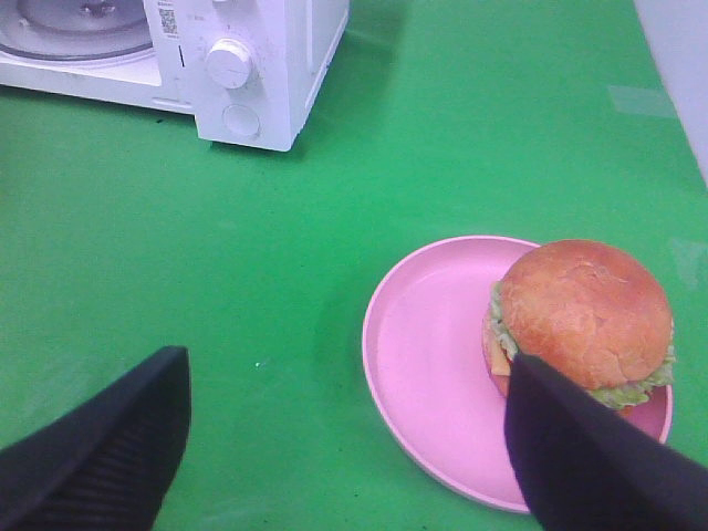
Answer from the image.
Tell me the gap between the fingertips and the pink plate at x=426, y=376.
268 mm, roughly.
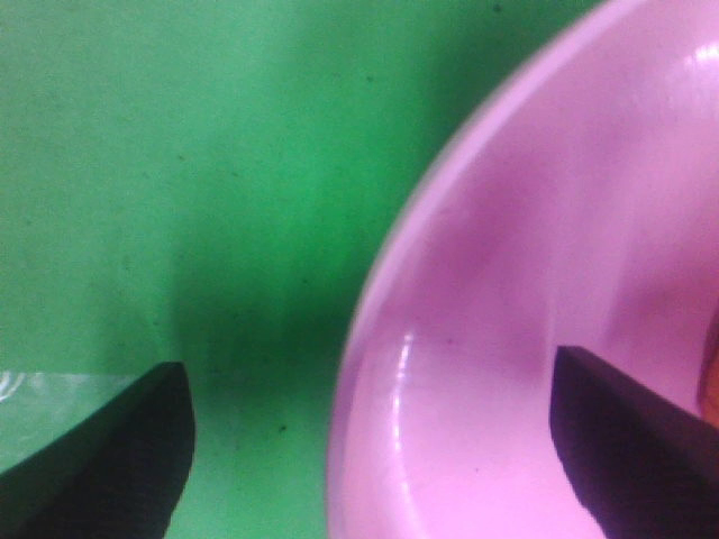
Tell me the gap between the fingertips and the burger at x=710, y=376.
88 mm, roughly.
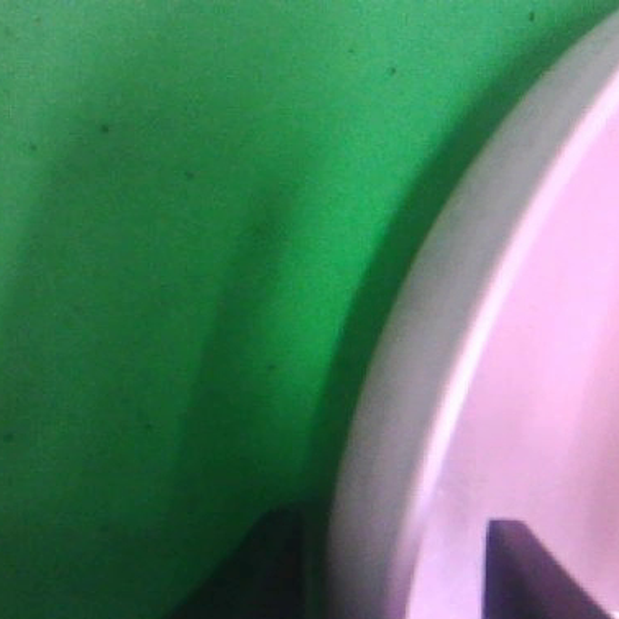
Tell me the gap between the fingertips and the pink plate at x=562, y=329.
49 mm, roughly.
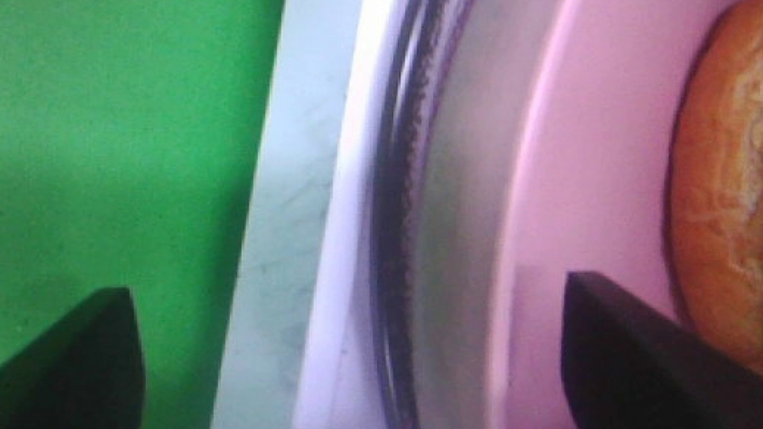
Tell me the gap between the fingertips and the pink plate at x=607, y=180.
77 mm, roughly.
